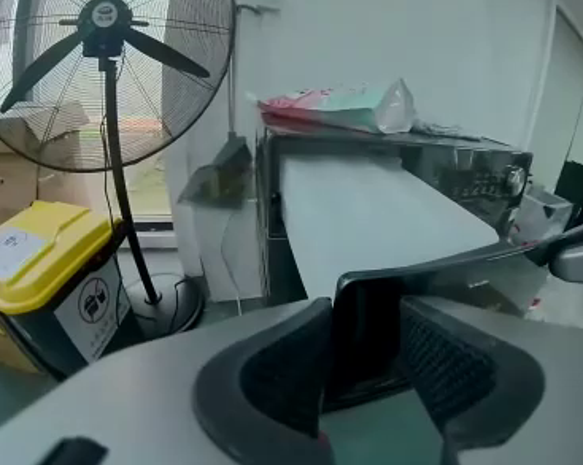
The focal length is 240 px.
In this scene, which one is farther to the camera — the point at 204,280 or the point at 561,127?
the point at 561,127

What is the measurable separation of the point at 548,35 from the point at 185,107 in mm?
2441

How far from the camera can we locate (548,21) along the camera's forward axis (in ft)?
2.169

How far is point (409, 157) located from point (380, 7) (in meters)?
0.957

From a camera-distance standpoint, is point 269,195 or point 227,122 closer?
point 269,195

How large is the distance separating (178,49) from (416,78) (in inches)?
40.35

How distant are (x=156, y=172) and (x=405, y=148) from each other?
5.366 ft

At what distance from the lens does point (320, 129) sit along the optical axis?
295mm

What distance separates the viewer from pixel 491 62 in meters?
0.868

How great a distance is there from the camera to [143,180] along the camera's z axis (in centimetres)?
153.8

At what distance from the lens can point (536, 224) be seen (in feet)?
3.247

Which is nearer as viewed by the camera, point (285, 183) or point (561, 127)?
point (285, 183)

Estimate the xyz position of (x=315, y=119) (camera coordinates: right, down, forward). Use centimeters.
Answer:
(3.0, -16.8, 33.3)

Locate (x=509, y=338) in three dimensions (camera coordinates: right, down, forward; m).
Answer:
(0.064, 0.038, 0.054)

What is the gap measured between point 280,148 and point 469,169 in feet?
1.000

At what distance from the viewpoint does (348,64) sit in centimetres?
82.8

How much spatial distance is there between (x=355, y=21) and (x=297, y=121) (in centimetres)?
82.7

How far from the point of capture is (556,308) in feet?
3.156

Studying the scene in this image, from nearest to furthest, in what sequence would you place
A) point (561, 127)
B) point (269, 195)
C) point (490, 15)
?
point (269, 195) < point (490, 15) < point (561, 127)

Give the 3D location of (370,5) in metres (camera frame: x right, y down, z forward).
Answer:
(0.278, -0.945, 0.686)

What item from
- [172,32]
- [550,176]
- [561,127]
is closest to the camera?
[172,32]

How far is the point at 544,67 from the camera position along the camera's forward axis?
0.867 meters

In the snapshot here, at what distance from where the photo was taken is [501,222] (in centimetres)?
40.9
